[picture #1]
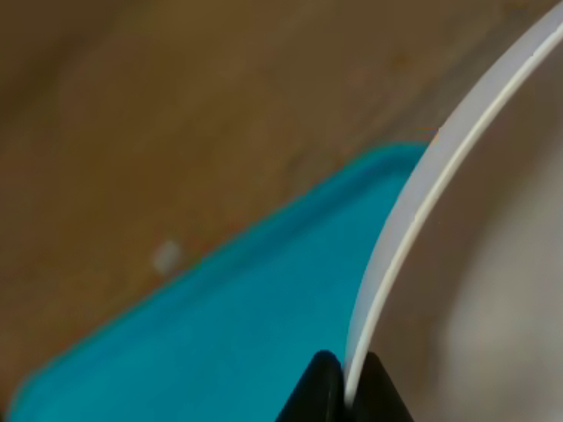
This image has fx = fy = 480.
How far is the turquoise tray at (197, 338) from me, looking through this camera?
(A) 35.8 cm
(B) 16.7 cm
A
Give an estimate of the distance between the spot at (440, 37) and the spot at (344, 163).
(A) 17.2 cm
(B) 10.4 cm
B
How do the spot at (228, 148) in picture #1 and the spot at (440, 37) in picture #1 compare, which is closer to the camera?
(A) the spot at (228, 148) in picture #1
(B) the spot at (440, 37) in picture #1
B
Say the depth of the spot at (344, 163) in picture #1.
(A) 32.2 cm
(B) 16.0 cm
A
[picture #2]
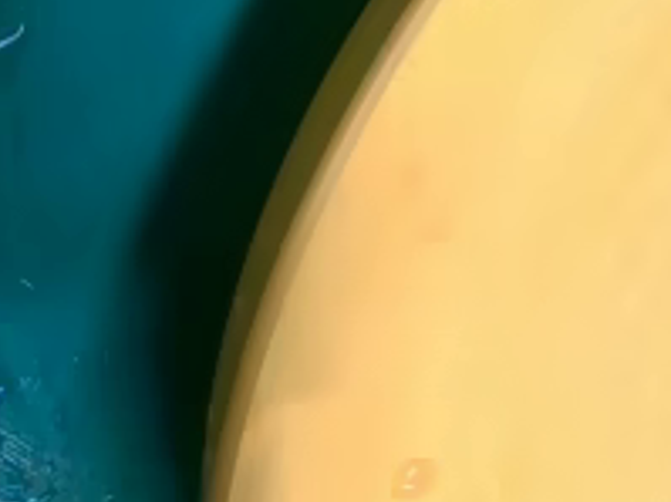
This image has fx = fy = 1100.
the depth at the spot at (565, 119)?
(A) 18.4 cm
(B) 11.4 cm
B
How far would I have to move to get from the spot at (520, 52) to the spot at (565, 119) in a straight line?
0.9 cm
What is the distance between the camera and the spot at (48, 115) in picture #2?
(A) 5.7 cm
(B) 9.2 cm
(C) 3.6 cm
B
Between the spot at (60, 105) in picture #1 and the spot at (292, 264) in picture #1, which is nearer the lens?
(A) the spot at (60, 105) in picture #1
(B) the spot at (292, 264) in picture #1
B
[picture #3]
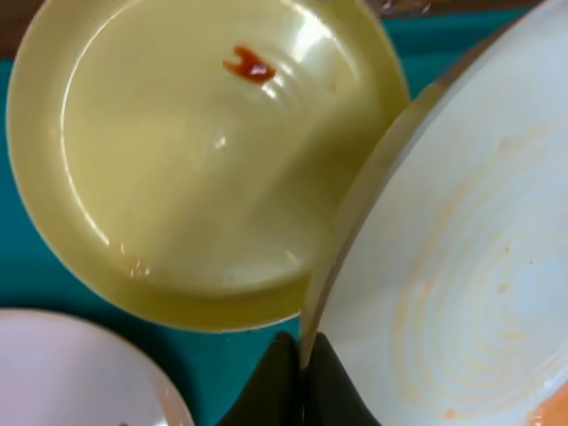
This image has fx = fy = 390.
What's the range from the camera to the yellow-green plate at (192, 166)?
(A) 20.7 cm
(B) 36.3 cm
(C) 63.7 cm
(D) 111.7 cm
A
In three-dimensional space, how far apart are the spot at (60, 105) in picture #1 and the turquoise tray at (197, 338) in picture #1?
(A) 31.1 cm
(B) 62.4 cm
A
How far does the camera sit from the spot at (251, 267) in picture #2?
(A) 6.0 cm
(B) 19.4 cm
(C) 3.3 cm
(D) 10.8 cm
D
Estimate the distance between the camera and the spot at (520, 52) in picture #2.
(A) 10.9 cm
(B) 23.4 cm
A
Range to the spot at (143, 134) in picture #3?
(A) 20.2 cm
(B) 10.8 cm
A
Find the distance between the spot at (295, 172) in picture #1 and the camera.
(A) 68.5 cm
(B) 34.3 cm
B
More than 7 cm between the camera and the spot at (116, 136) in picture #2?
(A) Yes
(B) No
A
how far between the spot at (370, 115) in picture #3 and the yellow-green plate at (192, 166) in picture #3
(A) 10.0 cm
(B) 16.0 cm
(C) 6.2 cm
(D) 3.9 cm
A
